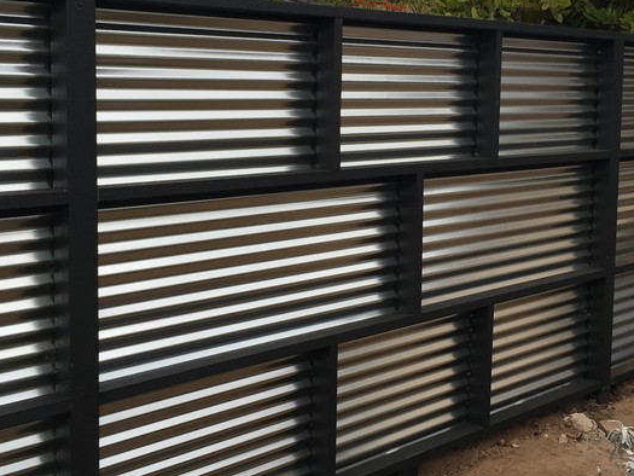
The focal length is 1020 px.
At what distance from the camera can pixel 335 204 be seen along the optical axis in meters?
4.08

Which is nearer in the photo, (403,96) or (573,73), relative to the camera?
(403,96)

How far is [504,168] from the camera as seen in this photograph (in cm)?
476

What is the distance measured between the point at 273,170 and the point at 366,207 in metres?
0.57

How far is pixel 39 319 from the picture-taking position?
321 cm

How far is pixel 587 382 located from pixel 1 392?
11.2 ft

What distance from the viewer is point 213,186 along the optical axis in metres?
3.50

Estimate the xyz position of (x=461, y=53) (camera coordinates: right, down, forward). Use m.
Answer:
(0.66, -0.84, 4.57)

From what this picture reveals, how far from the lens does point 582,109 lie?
5.33 m

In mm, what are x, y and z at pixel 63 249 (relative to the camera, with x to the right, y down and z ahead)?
(-766, 33, 3172)

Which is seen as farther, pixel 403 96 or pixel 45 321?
pixel 403 96

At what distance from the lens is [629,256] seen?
19.1 feet

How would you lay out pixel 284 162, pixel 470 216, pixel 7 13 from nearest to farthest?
pixel 7 13 → pixel 284 162 → pixel 470 216

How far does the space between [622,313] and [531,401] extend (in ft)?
3.62

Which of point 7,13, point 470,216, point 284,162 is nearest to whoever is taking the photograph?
point 7,13

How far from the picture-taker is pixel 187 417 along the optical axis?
3.72 metres

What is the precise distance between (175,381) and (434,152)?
1639 millimetres

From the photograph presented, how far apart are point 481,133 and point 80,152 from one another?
2.17m

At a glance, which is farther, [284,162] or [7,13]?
[284,162]

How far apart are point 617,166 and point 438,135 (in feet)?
4.69

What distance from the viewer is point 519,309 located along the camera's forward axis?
16.7 feet

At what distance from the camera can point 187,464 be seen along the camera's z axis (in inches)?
147

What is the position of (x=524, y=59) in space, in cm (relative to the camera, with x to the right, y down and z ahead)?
(102, -87, 489)
